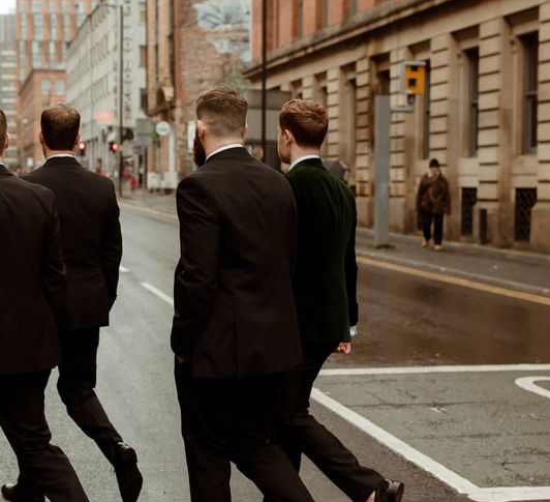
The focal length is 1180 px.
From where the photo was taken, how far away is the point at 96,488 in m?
6.11

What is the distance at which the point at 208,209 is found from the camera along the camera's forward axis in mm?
4284

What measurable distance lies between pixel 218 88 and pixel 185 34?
70.0m

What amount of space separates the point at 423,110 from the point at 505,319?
17881mm

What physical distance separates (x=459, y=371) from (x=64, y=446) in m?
3.99

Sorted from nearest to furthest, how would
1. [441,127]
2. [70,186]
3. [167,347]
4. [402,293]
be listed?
[70,186], [167,347], [402,293], [441,127]

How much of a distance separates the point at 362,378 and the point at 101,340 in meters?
3.19

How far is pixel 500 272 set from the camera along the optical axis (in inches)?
759

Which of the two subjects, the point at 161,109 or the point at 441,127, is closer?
the point at 441,127

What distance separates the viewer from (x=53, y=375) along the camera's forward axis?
970cm

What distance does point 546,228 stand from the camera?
77.7 ft

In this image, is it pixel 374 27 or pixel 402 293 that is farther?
pixel 374 27

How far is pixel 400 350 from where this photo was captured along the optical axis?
1113 cm

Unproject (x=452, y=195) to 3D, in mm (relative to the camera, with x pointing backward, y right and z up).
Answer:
(-28576, 4301, 1355)

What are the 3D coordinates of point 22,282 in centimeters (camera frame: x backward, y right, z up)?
(-465, -99, -12)

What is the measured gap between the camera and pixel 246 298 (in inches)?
173

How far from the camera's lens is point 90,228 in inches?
234

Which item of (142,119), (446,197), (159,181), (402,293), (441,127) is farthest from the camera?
(159,181)

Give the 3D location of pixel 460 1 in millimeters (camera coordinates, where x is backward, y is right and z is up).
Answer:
(-27866, 4371, 5865)

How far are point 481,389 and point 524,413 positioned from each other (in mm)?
962

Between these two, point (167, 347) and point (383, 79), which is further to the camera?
point (383, 79)

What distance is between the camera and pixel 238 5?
7414 cm

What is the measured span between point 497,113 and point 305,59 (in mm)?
14367
